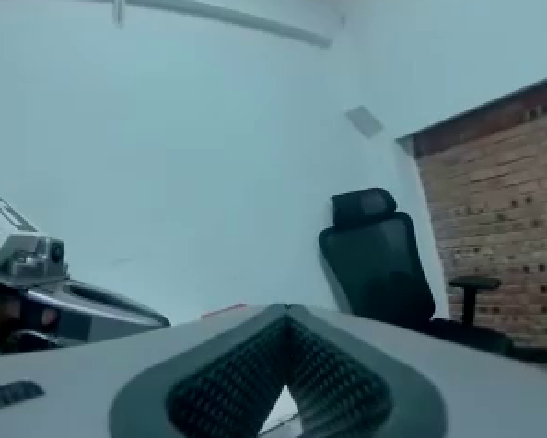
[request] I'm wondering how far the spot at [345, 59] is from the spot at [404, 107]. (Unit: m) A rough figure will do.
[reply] 0.5 m
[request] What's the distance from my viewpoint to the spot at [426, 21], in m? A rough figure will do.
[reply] 1.1 m
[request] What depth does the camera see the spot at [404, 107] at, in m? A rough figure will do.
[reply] 1.4 m
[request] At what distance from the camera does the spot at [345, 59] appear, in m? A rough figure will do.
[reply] 1.5 m
